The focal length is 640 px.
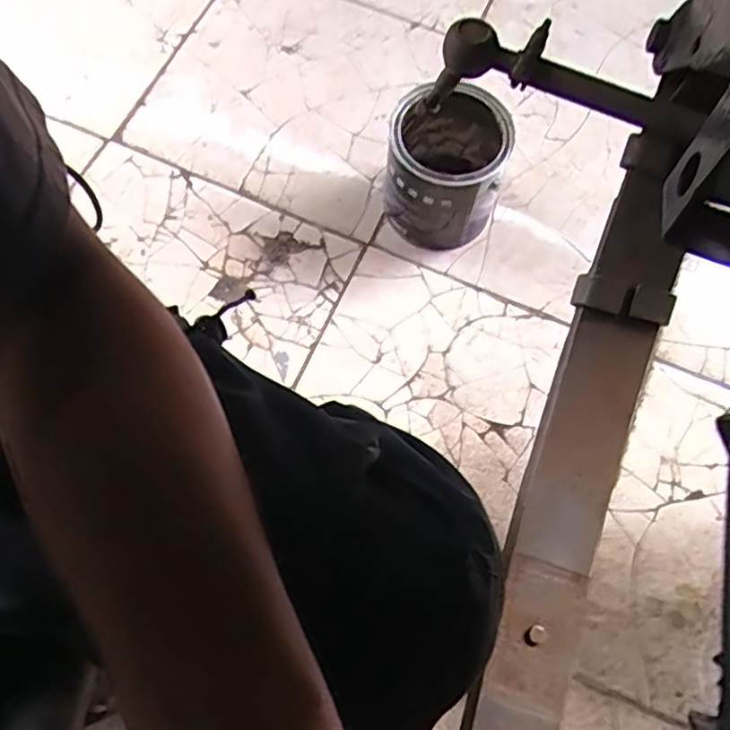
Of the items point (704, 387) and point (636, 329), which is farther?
point (704, 387)

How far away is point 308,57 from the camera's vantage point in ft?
3.09

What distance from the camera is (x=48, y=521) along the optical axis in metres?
0.25

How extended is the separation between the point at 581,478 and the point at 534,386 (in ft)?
1.08

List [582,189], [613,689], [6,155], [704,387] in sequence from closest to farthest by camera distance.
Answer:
[6,155] < [613,689] < [704,387] < [582,189]

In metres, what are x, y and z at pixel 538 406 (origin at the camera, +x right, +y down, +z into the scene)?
(0.222, 0.053, 0.824)

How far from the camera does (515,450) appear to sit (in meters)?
0.79

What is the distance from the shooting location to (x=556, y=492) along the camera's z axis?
0.51m

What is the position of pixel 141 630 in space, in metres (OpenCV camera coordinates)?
(-0.074, 0.088, 0.213)

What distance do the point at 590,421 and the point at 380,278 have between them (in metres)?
0.41

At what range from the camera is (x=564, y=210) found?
3.049 feet

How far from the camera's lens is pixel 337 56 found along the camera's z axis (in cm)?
93.4

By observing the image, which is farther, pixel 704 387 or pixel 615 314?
pixel 704 387

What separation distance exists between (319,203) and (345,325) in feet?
0.60

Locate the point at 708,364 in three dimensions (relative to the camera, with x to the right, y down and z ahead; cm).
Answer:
(44.0, -0.1, 82.7)

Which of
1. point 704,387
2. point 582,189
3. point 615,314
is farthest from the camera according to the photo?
point 582,189

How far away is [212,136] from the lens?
877 mm

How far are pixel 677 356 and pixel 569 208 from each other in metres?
0.25

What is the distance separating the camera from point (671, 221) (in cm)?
36.1

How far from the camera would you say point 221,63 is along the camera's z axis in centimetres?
91.4

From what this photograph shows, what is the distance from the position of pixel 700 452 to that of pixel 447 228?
0.41 meters

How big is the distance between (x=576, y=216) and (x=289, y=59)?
46.0 cm

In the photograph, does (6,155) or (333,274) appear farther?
(333,274)
